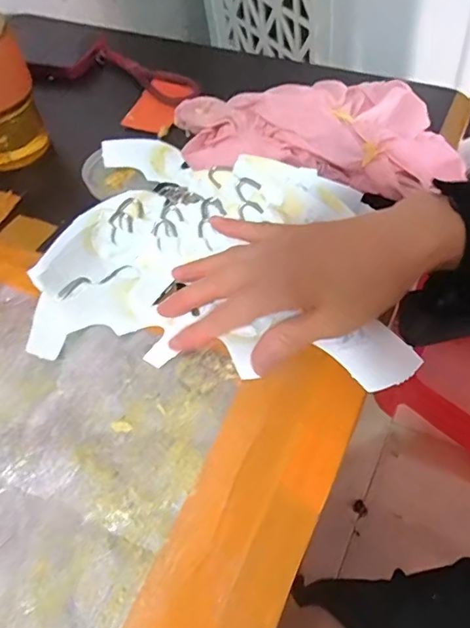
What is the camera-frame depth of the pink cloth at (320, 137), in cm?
43.0
